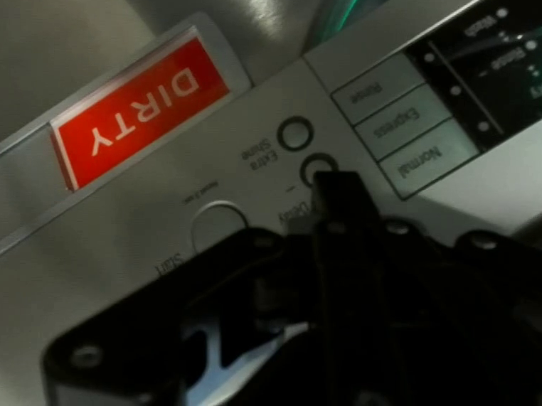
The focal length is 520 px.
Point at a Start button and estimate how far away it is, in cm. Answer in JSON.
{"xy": [215, 225], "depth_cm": 18.5}
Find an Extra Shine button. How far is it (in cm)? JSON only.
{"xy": [295, 133], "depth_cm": 18.6}
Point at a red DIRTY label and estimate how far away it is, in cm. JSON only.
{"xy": [139, 114], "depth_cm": 22.1}
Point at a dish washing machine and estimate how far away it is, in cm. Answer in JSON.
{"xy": [282, 92], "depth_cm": 19.2}
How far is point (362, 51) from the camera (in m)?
0.188
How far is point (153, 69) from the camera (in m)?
0.228
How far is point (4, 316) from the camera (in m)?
0.203
